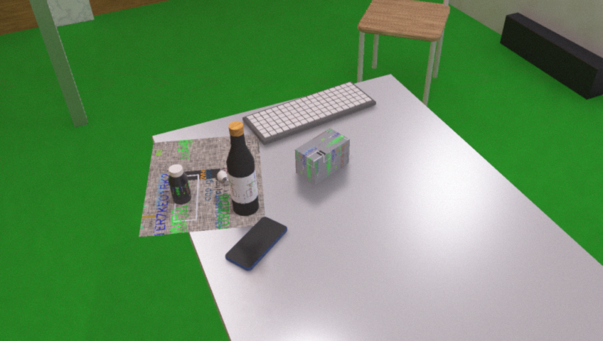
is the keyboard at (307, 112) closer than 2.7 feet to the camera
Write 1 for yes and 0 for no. 0
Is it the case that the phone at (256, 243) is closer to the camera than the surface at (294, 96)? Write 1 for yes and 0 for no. 1
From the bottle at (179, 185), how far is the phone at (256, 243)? 0.7 feet.
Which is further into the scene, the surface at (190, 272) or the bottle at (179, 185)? The surface at (190, 272).
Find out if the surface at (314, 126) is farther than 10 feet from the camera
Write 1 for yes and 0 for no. 0
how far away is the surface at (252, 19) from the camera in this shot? 13.3 feet.
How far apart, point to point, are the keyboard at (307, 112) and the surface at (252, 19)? 9.0 feet.
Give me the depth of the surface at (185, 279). 7.4 feet.
